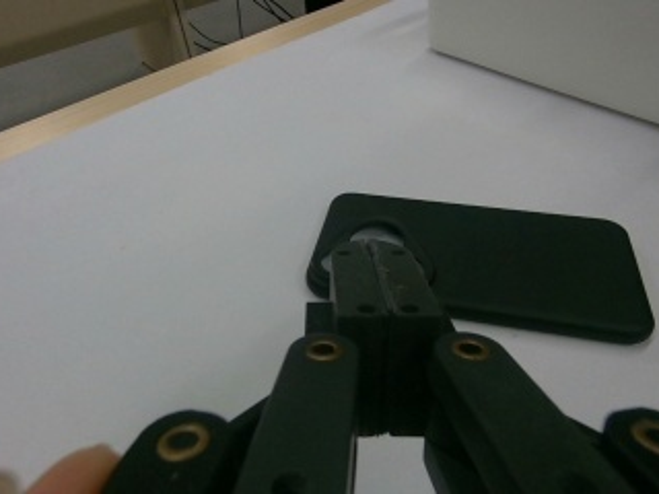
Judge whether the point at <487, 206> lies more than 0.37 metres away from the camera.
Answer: Nope
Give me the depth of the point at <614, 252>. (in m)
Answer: Around 0.234 metres
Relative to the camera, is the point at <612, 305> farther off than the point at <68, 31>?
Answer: Nope
